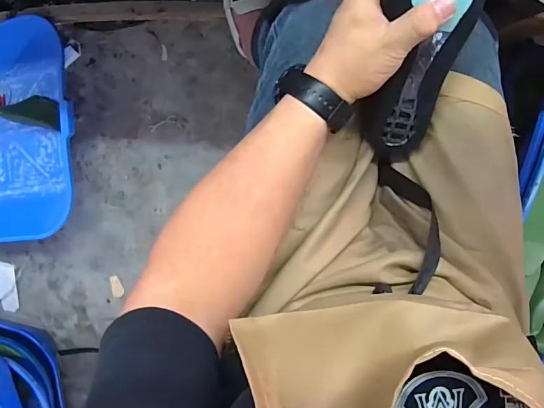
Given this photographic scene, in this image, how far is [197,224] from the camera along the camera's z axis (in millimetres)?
320

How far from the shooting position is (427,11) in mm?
280

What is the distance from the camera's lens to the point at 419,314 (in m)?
0.280

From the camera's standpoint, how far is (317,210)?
0.398 metres

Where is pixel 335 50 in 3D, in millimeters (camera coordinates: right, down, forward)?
(48, -120, 316)

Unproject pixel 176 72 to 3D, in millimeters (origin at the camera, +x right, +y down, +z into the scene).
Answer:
(-227, -311, 964)

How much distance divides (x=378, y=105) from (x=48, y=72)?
3.064 ft

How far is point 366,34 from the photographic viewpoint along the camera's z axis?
0.987 feet

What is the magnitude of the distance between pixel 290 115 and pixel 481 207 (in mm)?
206

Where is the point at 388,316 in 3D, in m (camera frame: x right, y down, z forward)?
(0.079, 0.077, 0.279)

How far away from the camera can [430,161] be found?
39.4 cm

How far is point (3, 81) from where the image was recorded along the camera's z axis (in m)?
0.969

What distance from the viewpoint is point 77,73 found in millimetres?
961

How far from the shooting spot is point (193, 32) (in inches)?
35.67
